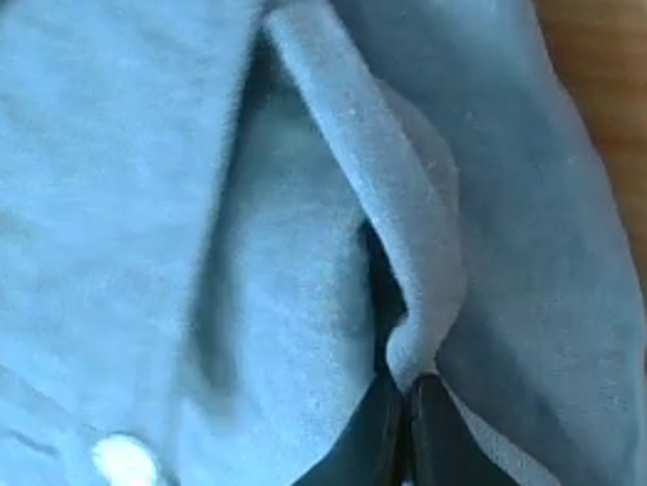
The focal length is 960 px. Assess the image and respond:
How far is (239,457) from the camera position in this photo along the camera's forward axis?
169 mm

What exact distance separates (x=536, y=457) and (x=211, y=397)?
5.6 cm

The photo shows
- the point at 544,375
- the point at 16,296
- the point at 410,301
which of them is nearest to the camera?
the point at 410,301

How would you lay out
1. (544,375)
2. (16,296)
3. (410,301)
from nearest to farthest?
1. (410,301)
2. (544,375)
3. (16,296)

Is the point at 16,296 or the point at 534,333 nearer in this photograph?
the point at 534,333

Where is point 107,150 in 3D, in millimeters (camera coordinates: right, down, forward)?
(-35, -15, 161)

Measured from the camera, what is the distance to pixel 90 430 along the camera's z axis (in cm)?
18.2

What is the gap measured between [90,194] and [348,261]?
0.050 m

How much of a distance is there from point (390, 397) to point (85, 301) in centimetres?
6.6

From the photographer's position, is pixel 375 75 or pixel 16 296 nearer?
pixel 375 75

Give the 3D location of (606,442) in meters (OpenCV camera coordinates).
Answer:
(0.048, 0.034, 0.158)

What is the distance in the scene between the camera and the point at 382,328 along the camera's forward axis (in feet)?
0.480

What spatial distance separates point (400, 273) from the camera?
0.133 m

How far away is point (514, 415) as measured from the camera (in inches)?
6.17

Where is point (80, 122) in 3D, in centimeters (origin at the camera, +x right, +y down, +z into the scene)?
(-4.0, -2.0, 16.4)

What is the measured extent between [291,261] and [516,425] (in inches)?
1.86

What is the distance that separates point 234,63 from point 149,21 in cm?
1.8

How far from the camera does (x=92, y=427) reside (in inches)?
7.14

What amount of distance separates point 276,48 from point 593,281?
0.061 m

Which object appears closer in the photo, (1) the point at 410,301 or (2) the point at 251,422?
(1) the point at 410,301

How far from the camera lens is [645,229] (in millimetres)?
157

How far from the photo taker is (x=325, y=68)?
0.135m

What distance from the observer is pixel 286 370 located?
15.2 cm
